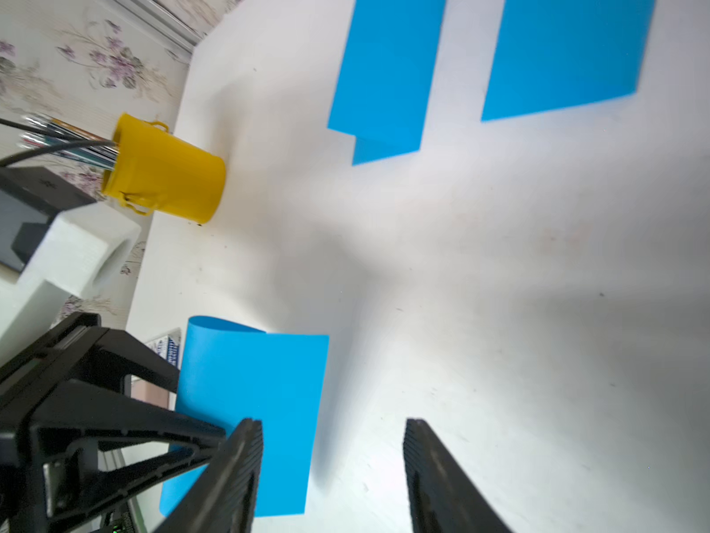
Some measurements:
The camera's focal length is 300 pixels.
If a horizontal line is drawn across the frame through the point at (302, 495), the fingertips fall above it.
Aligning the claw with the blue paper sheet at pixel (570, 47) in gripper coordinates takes 4.5 inches right and 4.4 inches up.
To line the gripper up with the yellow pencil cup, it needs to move 7.3 inches left.
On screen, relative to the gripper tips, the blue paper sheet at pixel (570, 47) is higher.
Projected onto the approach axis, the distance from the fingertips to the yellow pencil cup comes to 11.4 inches.
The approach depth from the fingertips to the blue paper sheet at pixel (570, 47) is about 4.3 inches.
